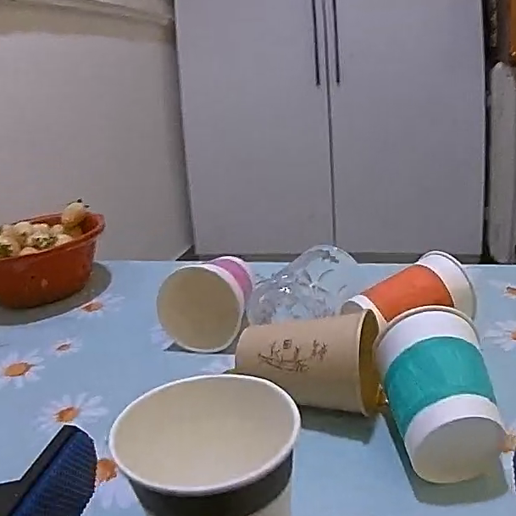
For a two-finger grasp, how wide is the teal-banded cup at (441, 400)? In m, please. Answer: Looks like 0.059 m.
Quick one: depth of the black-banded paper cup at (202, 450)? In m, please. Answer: I'd estimate 0.213 m.
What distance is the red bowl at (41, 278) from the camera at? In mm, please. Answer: It's roughly 519 mm from the lens.
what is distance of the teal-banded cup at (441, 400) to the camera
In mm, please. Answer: That's 262 mm.
